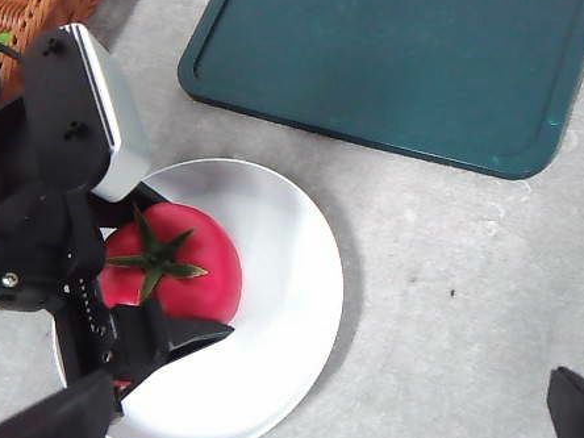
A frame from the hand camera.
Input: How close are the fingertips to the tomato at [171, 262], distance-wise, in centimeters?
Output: 18.4 cm
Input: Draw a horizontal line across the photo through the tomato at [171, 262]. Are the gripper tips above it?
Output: no
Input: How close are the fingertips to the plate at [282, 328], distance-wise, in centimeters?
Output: 23.8 cm
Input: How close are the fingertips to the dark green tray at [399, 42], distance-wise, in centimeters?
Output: 33.8 cm
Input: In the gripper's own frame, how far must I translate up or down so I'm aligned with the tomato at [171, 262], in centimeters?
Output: 4.0 cm down
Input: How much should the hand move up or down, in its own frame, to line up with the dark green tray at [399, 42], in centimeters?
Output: 5.4 cm up
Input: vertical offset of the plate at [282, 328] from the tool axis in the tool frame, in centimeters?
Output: 10.4 cm down
